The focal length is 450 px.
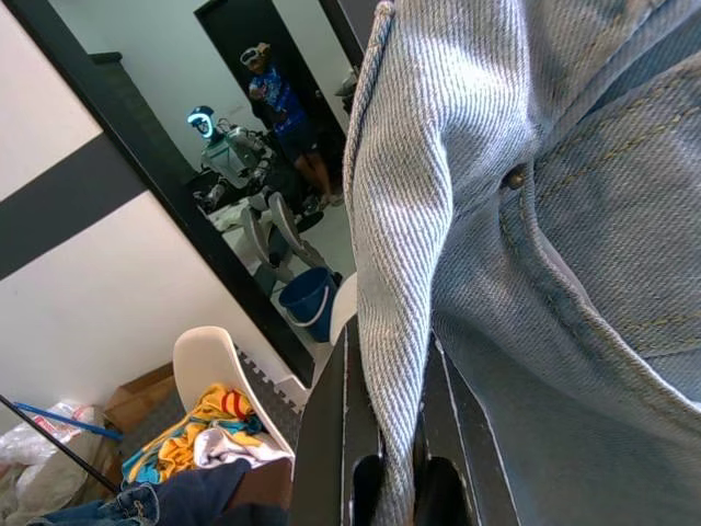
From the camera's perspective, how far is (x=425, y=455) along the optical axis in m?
0.07

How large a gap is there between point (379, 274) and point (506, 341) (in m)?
0.05

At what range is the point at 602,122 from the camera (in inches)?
3.83

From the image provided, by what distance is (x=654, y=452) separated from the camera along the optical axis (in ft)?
0.34

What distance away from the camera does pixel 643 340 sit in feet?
0.34

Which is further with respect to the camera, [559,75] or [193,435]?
[193,435]

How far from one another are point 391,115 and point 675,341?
0.08 metres

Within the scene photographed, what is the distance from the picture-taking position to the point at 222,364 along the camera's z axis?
873mm

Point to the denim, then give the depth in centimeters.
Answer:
(471, 218), 9.6 centimeters

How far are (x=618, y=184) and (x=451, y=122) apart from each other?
4.9 centimetres

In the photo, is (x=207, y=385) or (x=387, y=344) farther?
(x=207, y=385)

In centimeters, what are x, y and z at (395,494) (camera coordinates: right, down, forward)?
(0.7, 3.6, 6.7)

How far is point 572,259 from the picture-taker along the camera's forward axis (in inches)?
4.27

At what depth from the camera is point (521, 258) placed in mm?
100

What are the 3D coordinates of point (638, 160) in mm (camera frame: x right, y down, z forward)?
(63, -22, 96)

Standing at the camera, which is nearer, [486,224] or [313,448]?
[313,448]

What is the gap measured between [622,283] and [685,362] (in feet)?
0.07

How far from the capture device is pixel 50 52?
1.23 meters
